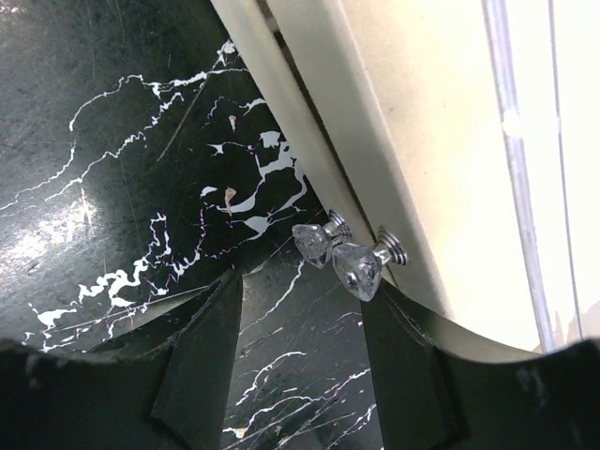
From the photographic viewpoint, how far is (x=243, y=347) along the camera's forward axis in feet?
0.540

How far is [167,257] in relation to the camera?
13.9 cm

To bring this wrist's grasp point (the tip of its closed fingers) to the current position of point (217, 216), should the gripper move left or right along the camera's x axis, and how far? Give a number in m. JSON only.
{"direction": "left", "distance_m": 0.032}

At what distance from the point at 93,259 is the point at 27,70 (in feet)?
0.203

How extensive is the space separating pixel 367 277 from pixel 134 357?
0.064m

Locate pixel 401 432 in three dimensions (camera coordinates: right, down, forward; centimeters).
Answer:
(2.4, 4.9, 8.8)

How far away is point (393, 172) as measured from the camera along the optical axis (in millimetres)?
90

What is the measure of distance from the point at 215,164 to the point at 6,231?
0.230 ft

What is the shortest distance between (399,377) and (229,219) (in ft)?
0.281

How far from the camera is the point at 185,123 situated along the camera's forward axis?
0.127 meters

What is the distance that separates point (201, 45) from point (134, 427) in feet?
0.368

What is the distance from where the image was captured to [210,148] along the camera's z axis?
5.22 inches

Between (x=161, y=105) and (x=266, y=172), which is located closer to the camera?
(x=161, y=105)

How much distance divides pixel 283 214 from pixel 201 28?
72 millimetres

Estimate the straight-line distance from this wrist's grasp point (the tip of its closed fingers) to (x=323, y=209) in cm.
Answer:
3.1

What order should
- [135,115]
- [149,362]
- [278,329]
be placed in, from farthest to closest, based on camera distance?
[278,329] > [135,115] > [149,362]

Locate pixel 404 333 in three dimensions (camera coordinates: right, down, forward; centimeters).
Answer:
(2.3, 2.4, 8.5)

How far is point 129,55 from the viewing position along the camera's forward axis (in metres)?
0.115

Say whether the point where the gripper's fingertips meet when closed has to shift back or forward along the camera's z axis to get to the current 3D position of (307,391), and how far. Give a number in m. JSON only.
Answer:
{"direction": "forward", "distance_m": 0.039}

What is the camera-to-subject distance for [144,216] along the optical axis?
0.131 m

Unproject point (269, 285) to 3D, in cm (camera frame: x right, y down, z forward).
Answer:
(-1.5, 2.5, 16.0)

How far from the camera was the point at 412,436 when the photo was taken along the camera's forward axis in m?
0.081

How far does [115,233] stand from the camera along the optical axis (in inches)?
5.10

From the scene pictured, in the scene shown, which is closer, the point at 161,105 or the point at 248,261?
the point at 161,105

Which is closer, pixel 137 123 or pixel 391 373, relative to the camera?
pixel 391 373

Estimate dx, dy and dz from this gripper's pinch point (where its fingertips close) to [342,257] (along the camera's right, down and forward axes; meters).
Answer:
(0.013, -0.011, -0.040)

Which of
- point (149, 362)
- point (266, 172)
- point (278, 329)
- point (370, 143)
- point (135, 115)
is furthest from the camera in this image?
point (278, 329)
